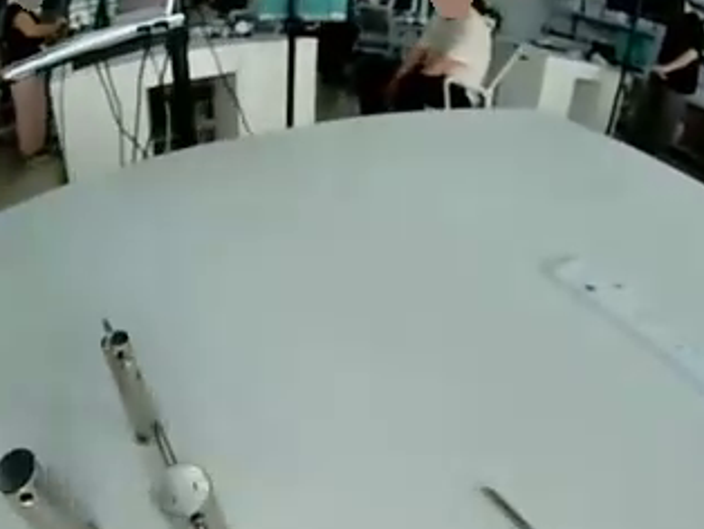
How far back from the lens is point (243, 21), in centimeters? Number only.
228.9
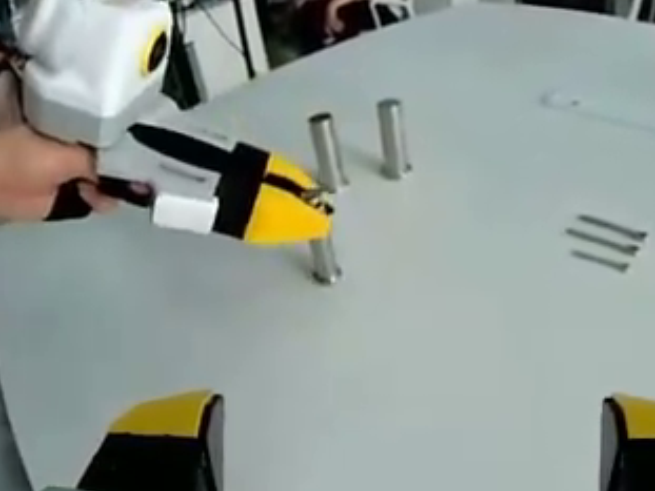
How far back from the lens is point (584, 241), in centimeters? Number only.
26.3
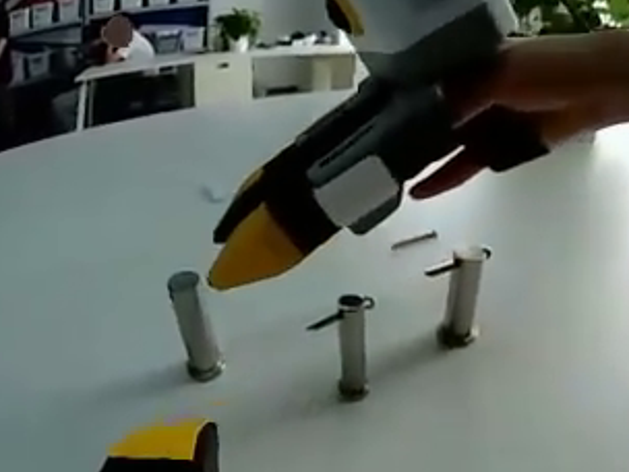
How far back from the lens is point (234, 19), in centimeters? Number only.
319.1
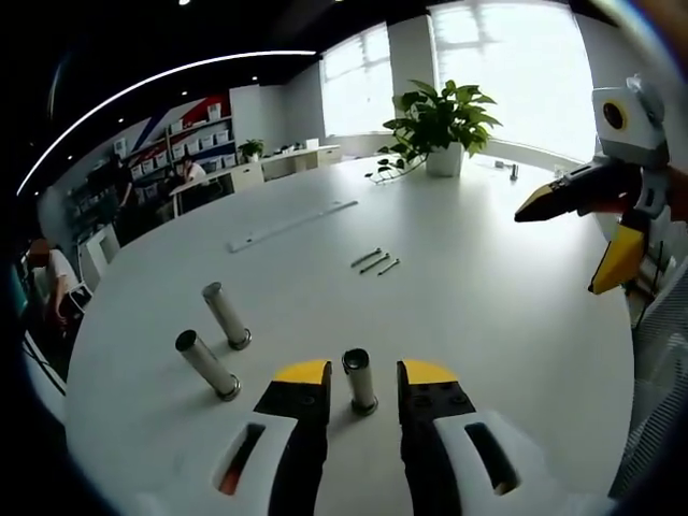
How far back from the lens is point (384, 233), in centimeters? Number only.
36.4
